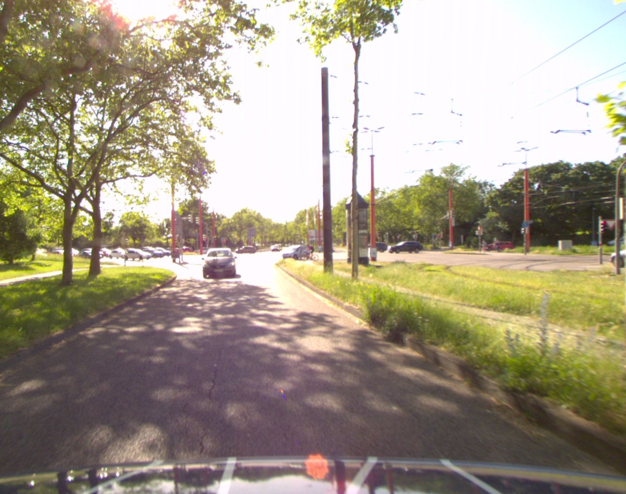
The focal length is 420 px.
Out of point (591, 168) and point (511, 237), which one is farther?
point (511, 237)

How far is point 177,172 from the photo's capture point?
2462 centimetres

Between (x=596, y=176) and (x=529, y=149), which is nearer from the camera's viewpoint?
(x=529, y=149)

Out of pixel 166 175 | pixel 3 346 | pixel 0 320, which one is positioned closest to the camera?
pixel 3 346

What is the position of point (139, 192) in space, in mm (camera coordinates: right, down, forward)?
(-12290, -3886, 27441)

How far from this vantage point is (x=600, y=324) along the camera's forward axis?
8.01 meters

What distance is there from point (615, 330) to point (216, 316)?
24.3 ft

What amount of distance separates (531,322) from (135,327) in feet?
25.8

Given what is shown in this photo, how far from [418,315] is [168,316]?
5.83 meters

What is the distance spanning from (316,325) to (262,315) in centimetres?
187

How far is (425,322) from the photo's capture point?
307 inches

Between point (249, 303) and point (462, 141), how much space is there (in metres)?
10.2

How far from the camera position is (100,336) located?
7.51 m

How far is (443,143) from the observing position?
1663 cm

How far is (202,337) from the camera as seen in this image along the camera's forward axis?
298 inches

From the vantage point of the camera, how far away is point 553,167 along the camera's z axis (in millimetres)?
76501

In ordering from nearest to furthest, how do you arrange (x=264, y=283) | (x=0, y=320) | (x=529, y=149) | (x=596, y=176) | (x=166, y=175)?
1. (x=0, y=320)
2. (x=264, y=283)
3. (x=166, y=175)
4. (x=529, y=149)
5. (x=596, y=176)

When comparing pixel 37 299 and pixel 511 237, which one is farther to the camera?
pixel 511 237

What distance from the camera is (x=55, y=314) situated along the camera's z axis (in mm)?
8279

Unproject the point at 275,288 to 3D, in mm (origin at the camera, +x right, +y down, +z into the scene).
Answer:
(-1623, 1645, 16524)

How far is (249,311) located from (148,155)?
15250 millimetres

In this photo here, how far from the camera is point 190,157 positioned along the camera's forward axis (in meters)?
21.1

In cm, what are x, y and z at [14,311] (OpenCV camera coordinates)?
(-761, 165, 930)
